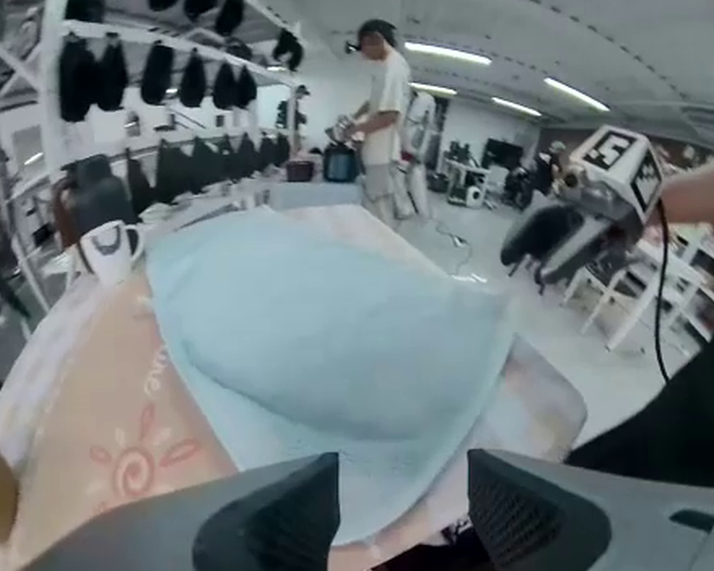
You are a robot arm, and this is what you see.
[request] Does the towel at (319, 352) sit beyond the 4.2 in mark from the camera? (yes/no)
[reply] yes
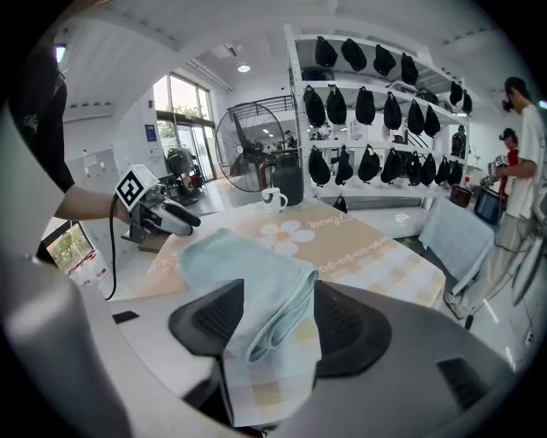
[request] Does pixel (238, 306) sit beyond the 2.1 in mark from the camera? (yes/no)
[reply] yes
